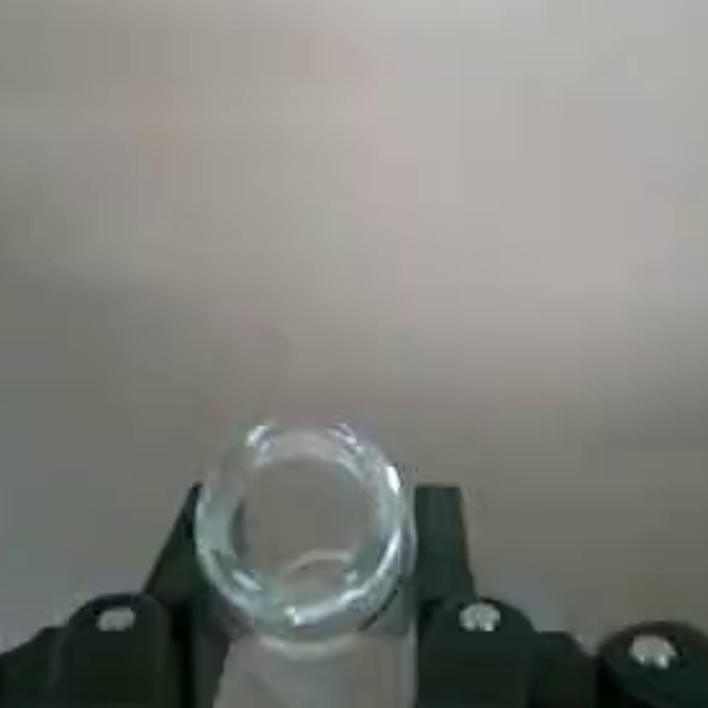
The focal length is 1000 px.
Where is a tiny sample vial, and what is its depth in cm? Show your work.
Position in the image: (306, 539)
Opposite edges: (305, 427), (305, 652)
Size in the image = 652 − 427 = 225 px
Real size ≈ 2.9 cm
Distance from the camera = focal length × real size ÷ size in the image = 1000 × 2.9 ÷ 225 = 12.9 cm
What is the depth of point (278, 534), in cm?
13.4
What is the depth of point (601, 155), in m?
0.327
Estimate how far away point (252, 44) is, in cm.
32.9
